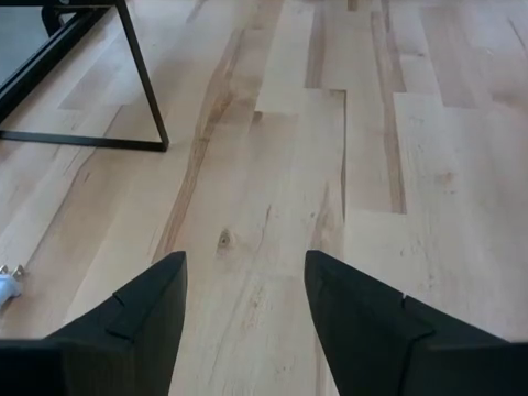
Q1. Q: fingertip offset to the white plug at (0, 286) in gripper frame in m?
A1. You'd move 0.153 metres left, 0.077 metres down and 0.103 metres forward.

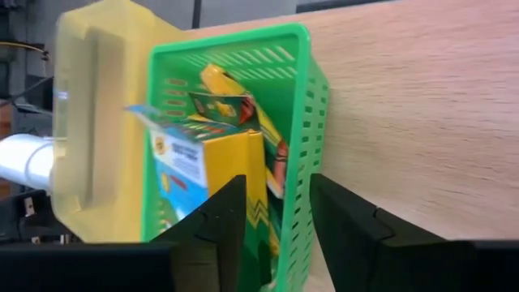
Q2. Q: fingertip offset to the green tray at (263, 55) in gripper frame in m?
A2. You'd move 0.007 metres left, 0.050 metres up and 0.049 metres forward.

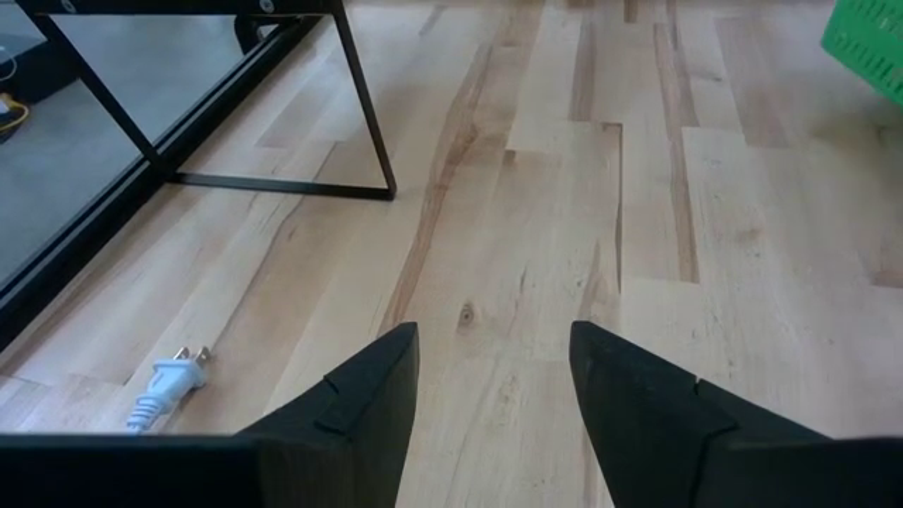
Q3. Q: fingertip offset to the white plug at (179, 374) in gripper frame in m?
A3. You'd move 0.153 metres left, 0.081 metres down and 0.102 metres forward.

